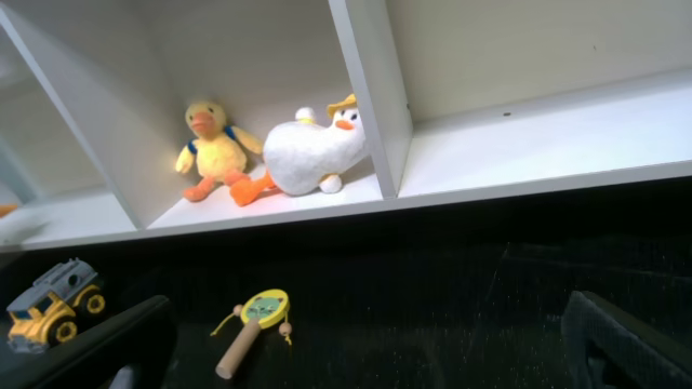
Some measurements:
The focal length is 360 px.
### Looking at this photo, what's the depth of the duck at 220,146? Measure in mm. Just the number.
473

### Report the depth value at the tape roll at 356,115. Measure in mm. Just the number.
not in this picture

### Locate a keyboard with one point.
keyboard not found

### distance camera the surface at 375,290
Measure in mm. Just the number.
347

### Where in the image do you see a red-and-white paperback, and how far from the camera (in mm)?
red-and-white paperback not found

